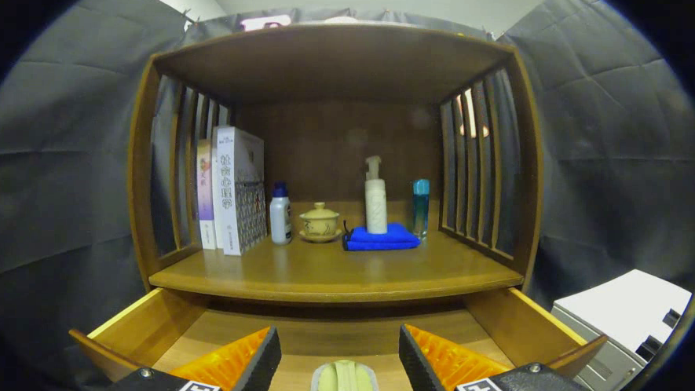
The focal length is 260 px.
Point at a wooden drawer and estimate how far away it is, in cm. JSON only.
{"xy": [141, 317], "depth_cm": 23.5}
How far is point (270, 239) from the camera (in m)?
0.528
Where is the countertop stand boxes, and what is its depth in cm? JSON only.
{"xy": [236, 192], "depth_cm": 40.3}
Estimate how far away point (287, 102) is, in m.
0.551
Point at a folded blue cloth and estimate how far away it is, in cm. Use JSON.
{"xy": [382, 239], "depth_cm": 45.8}
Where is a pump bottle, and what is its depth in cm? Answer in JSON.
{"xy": [376, 199], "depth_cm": 51.9}
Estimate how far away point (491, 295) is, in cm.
32.6
